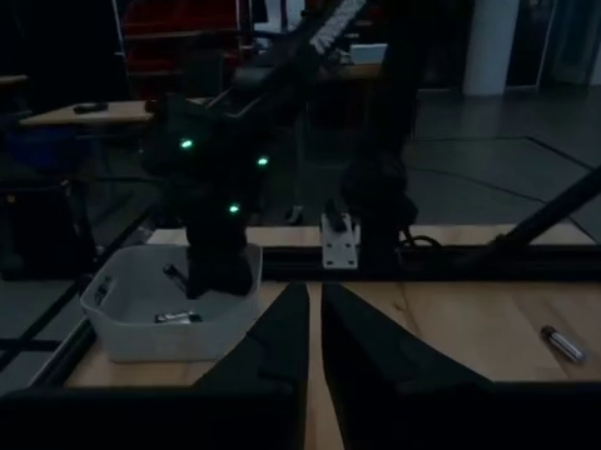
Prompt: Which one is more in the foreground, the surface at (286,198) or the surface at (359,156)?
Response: I'd say the surface at (359,156).

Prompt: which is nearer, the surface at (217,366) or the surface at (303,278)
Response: Pretty sure it's the surface at (217,366).

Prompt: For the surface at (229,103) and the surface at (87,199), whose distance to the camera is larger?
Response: The surface at (87,199).

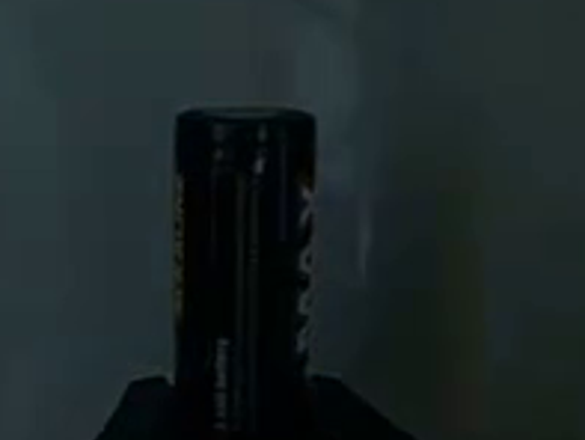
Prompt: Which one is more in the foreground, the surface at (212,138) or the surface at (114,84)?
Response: I'd say the surface at (212,138).

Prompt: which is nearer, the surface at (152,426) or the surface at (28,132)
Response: Pretty sure it's the surface at (152,426).

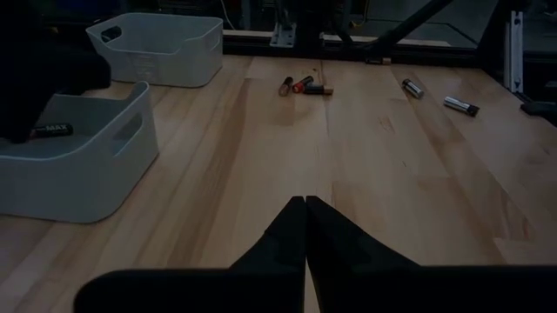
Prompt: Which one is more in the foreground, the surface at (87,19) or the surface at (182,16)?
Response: I'd say the surface at (182,16).

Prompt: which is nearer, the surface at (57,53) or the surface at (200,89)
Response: Pretty sure it's the surface at (57,53).

